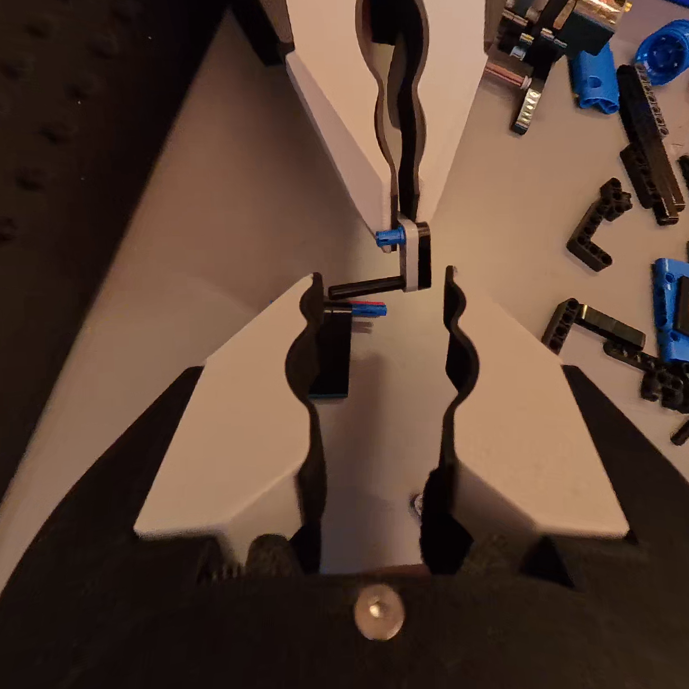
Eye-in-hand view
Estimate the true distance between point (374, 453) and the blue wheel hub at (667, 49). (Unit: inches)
Approximately 11.9 inches.
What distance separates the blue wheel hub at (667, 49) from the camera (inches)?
Maybe 9.3 inches.
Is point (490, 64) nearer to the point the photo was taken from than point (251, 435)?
nope
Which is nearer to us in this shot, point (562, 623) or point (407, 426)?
The closer one is point (562, 623).
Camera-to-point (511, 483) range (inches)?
2.7 inches, roughly.
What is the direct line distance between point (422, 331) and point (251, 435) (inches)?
The distance is about 5.0 inches.
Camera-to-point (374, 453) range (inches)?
It's about 7.0 inches away.
